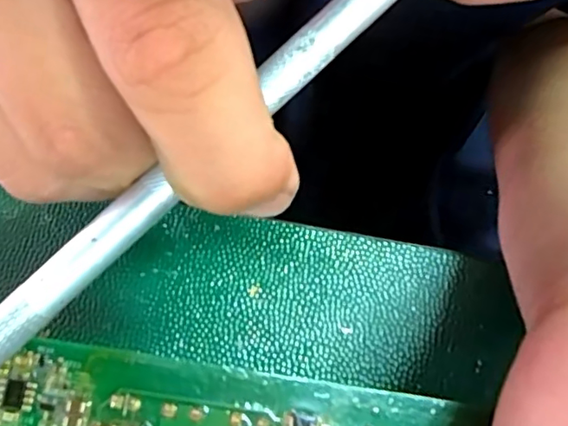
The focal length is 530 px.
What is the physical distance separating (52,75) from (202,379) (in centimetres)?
6.3

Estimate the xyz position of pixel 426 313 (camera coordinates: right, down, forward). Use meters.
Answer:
(0.039, 0.027, 0.165)

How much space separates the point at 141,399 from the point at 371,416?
0.044 m

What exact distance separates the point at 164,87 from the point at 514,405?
0.079 meters

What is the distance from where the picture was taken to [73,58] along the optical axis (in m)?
0.073

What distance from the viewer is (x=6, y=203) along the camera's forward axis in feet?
0.516

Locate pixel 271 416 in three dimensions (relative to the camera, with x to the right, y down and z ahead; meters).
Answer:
(-0.003, 0.037, 0.105)

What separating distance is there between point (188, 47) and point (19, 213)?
0.382 feet

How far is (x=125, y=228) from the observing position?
0.289 feet

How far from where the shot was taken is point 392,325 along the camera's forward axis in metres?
0.164

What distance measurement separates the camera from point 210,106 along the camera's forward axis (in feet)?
0.234

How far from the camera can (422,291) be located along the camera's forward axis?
16.8 centimetres

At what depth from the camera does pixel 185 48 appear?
6.7 centimetres

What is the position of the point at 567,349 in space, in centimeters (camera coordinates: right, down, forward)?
(4.5, 2.1, 9.9)

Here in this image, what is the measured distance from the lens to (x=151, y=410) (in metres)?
0.101

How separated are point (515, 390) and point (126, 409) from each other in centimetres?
6.8

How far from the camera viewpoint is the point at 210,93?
71 millimetres

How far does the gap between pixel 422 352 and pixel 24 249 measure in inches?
4.65
